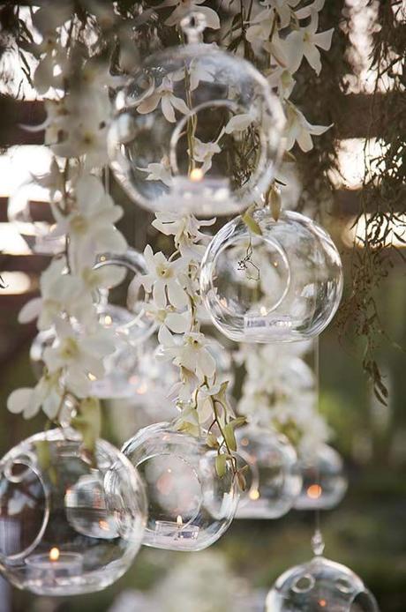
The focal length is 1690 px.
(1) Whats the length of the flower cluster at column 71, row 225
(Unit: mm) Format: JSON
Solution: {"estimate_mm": 282}
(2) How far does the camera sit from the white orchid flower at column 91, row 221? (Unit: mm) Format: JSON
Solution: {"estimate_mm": 1124}
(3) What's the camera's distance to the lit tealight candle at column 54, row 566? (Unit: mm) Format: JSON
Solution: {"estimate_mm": 1119}
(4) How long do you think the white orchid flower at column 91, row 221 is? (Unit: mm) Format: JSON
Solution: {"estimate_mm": 59}
